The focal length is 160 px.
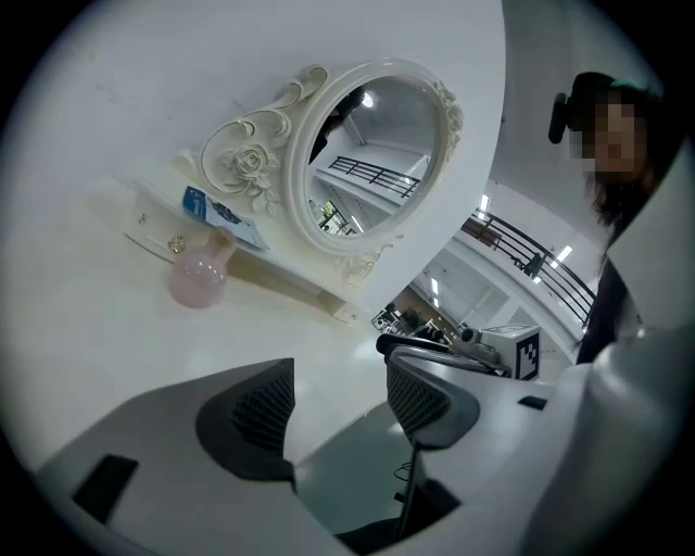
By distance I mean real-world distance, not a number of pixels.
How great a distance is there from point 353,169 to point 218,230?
6155mm

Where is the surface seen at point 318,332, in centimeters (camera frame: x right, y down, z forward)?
(-7.1, 14.3, 40.2)

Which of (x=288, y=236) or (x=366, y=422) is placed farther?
(x=288, y=236)

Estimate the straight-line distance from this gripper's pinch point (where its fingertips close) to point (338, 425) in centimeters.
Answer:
20.3

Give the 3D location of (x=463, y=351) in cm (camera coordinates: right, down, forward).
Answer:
(14.6, 9.4, 17.0)

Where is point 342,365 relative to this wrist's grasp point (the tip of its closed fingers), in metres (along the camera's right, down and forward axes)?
(-0.017, 0.159, 0.253)

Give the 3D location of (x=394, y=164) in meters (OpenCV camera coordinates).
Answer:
(1.529, -3.572, 4.490)

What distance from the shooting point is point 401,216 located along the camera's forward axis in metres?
0.600

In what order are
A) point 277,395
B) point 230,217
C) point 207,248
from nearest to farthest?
point 277,395 → point 207,248 → point 230,217

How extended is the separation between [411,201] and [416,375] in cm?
67.2

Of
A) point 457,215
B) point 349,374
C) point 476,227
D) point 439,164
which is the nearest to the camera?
point 349,374

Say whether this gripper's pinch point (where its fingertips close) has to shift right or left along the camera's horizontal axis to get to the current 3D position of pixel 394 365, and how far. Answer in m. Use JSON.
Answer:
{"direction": "right", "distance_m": 0.020}

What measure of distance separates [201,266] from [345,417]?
318 mm

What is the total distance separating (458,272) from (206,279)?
155.64 inches

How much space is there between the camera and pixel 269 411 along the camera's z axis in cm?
6.4

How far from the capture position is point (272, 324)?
28.6 centimetres

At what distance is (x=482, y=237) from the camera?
2657 millimetres

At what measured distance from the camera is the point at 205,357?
139 millimetres

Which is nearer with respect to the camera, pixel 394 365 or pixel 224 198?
pixel 394 365

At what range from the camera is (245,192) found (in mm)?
275

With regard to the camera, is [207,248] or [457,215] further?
[457,215]

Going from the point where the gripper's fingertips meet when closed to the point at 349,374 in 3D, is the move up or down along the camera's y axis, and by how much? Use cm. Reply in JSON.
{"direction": "down", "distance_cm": 17.8}

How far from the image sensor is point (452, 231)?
1030 millimetres

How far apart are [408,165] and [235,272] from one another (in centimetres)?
564.6

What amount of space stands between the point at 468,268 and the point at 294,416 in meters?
3.363

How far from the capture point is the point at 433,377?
61 millimetres

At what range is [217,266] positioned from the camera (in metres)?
0.190
